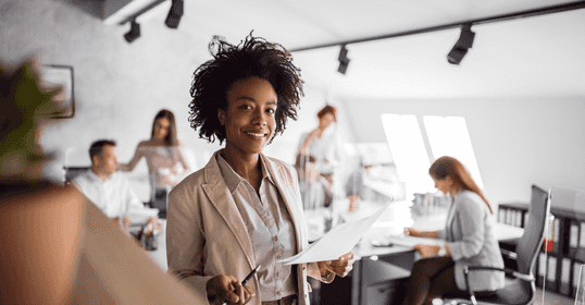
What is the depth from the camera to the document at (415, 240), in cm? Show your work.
Edge pixels: (387, 238), (442, 244)
Actual size across the line of sight ≈ 33.2 cm
Size in the image = sqrt((442 - 387)^2 + (244 - 238)^2) = 55 px
Focal length ≈ 420 px
Depth = focal length * actual size / size in the image = 420 * 33.2 / 55 = 253.5 cm
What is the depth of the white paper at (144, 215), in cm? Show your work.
Edge pixels: (125, 216), (158, 215)
Actual size across the line of sight ≈ 19.4 cm
Size in the image = sqrt((158 - 125)^2 + (216 - 215)^2) = 33 px
Depth = focal length * actual size / size in the image = 420 * 19.4 / 33 = 246.9 cm
